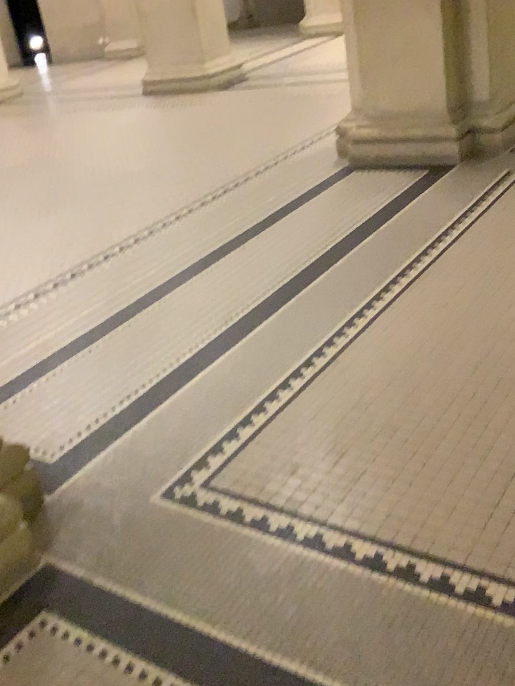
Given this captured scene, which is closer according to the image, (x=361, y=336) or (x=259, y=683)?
(x=259, y=683)

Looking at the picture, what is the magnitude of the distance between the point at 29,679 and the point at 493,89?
4.21m

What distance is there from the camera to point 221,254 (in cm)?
406

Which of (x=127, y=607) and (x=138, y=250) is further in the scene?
(x=138, y=250)

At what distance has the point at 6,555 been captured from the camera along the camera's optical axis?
2.03 m

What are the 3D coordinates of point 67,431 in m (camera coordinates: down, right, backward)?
(0.30, -0.65, -2.72)

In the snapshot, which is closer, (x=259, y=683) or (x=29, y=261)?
(x=259, y=683)

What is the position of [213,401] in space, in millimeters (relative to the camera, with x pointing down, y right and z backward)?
(198, -149, -2751)

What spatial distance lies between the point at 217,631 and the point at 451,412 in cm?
102

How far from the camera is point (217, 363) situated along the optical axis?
300 centimetres

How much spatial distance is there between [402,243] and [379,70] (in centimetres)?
149

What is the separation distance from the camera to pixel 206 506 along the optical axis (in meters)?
2.23

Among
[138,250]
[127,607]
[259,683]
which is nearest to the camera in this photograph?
[259,683]

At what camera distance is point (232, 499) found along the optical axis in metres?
2.24

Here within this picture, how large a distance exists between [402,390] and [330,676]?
113 cm

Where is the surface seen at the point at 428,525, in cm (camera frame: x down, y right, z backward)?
(45, 42, -203)

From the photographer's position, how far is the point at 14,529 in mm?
2071

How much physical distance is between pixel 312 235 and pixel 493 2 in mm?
1800

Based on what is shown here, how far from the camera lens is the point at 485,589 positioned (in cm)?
181

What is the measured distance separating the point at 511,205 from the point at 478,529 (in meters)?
2.38

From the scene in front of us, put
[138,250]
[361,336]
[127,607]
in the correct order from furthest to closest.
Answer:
[138,250] → [361,336] → [127,607]

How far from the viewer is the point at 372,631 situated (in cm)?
176

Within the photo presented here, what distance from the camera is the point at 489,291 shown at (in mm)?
3130
